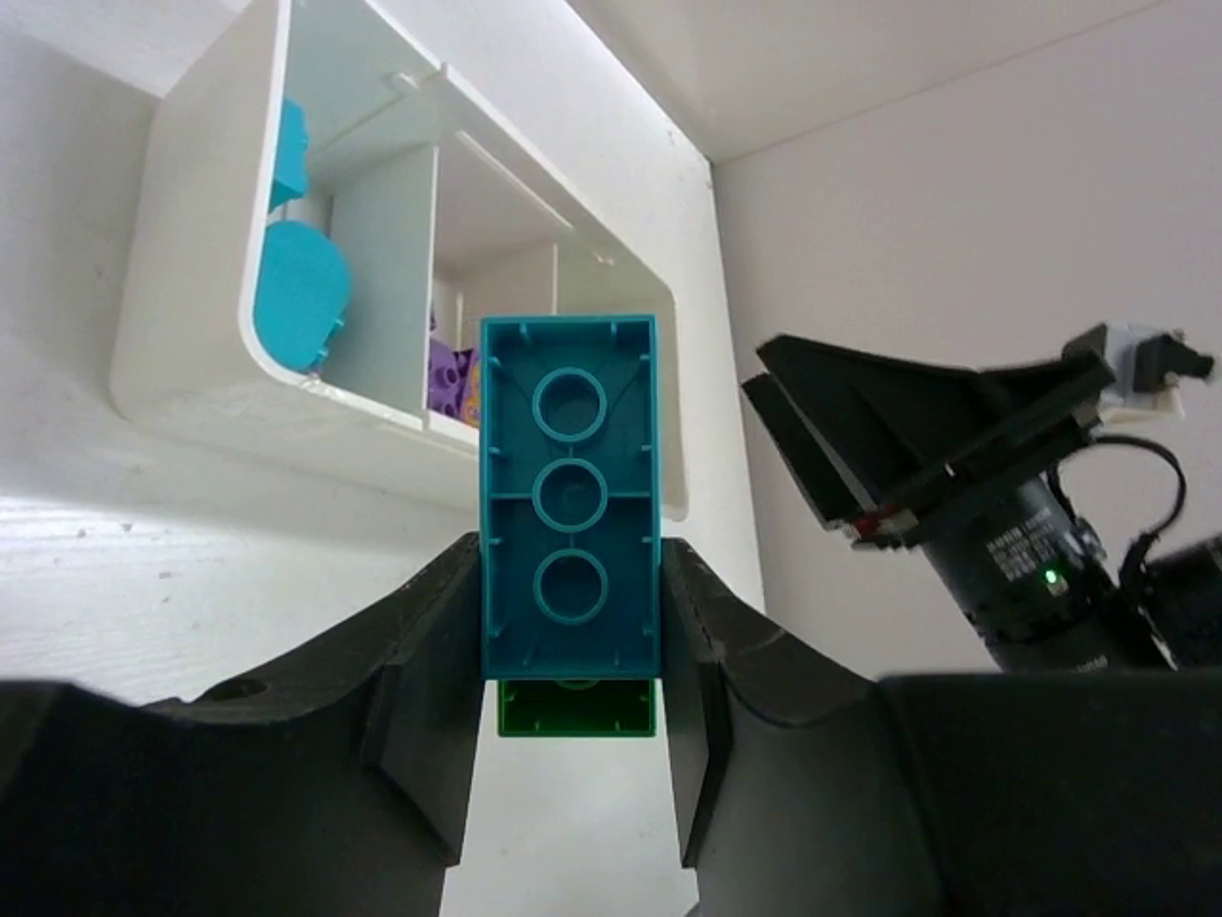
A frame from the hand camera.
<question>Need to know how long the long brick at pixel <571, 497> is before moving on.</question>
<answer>Roughly 6.5 cm.</answer>
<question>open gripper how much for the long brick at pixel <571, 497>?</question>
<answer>Roughly 3.2 cm.</answer>
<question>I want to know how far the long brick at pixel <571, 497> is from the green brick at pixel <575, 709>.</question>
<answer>Roughly 4.1 cm.</answer>
